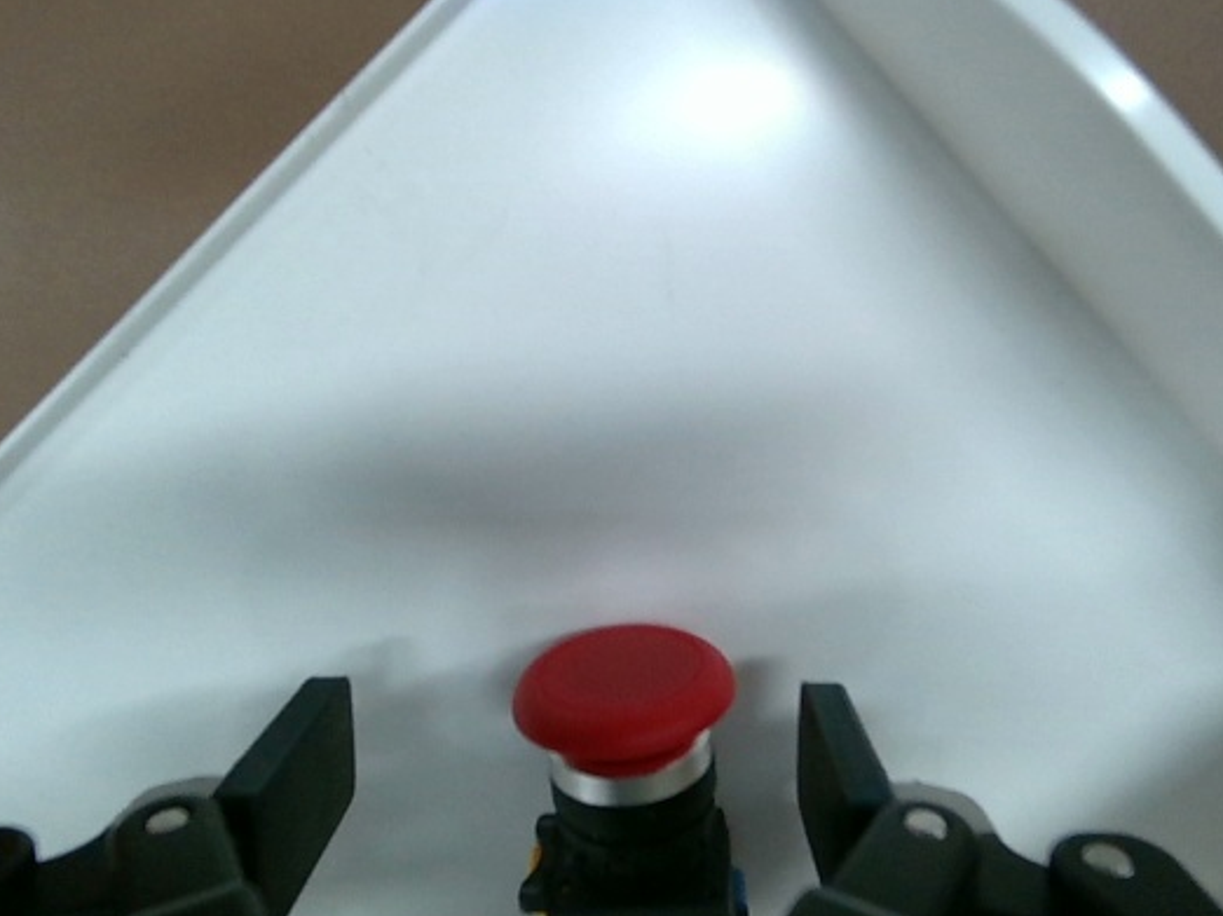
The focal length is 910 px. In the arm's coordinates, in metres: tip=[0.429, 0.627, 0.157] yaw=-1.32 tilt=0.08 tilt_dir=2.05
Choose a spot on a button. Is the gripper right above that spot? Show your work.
Button: at (622, 708)
Going straight down, the gripper lands at: (583, 717)
Error right in the image: about 0.007 m
Error up in the image: about 0.001 m
Image right, in the arm's axes = (cos(yaw), sin(yaw)) = (cos(-1.32), sin(-1.32)) = (0.248, -0.969)
Image up, in the arm's axes = (-sin(yaw), cos(yaw)) = (0.969, 0.248)
Move = error right * image right + error up * image up = 0.007 * (0.248, -0.969) + 0.001 * (0.969, 0.248) = (0.003, -0.007) m
Goal = tip + move = (0.429, 0.627) + (0.003, -0.007) = (0.432, 0.620) m
Distance to move = sqrt(0.003^2 + (-0.007)^2) = 0.008 m
Lined up (within 0.02 m)? 0.008 < 0.02, so yes
